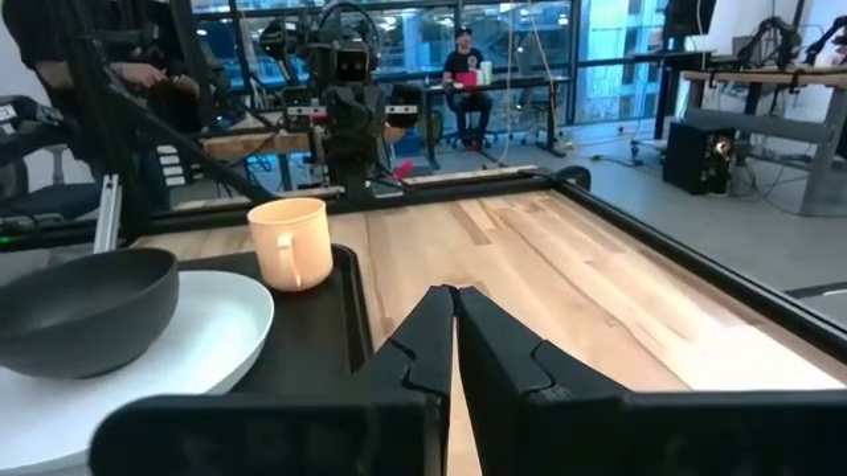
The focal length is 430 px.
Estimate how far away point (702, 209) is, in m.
2.886
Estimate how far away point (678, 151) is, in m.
3.278
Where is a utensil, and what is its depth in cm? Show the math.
Location: (289, 225)
Opposite edges: (256, 250), (330, 239)
Apparent size = √((330 - 256)² + (250 - 239)²) = 75 px
Real size ≈ 7.9 cm
Distance = focal length × real size / apparent size = 430 × 7.9 / 75 = 45.3 cm
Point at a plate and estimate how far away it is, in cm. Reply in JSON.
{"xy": [195, 362], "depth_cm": 37.8}
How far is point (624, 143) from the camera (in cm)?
454.7
